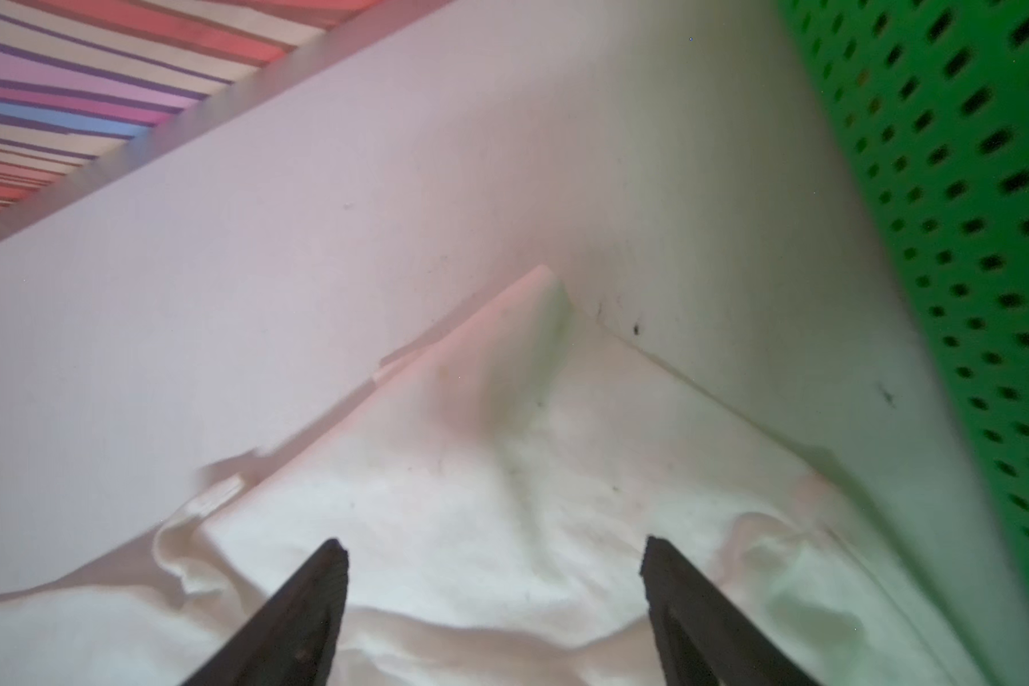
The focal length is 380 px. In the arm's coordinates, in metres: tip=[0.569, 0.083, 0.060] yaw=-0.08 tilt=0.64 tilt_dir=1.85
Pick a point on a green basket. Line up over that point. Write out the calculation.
Green basket: pixel (937, 77)
Where the gripper would land: (516, 511)
Gap right in the picture ≈ 0.091 m
Gap up in the picture ≈ 0.093 m
Picture right, in the arm's axes = (cos(yaw), sin(yaw)) = (cos(-0.08), sin(-0.08)) = (0.997, -0.080)
Picture up, in the arm's axes = (-sin(yaw), cos(yaw)) = (0.080, 0.997)
Move = gap right * picture right + gap up * picture up = 0.091 * (0.997, -0.080) + 0.093 * (0.080, 0.997) = (0.098, 0.085) m
New position = tip + move = (0.569, 0.083) + (0.098, 0.085) = (0.667, 0.168) m
Distance to move = sqrt(0.098^2 + 0.085^2) = 0.130 m
Lined up already (within 0.02 m)? 0.130 >= 0.02, so no
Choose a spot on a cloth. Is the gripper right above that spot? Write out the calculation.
Cloth: pixel (526, 449)
Where the gripper would land: (516, 511)
Gap right in the picture ≈ 0.003 m
Gap up in the picture ≈ 0.020 m
Picture right, in the arm's axes = (cos(yaw), sin(yaw)) = (cos(-0.08), sin(-0.08)) = (0.997, -0.080)
Picture up, in the arm's axes = (-sin(yaw), cos(yaw)) = (0.080, 0.997)
Move = gap right * picture right + gap up * picture up = 0.003 * (0.997, -0.080) + 0.020 * (0.080, 0.997) = (0.005, 0.020) m
New position = tip + move = (0.569, 0.083) + (0.005, 0.020) = (0.574, 0.103) m
Distance to move = sqrt(0.005^2 + 0.020^2) = 0.021 m
Lined up (within 0.02 m)? 0.021 >= 0.02, so no
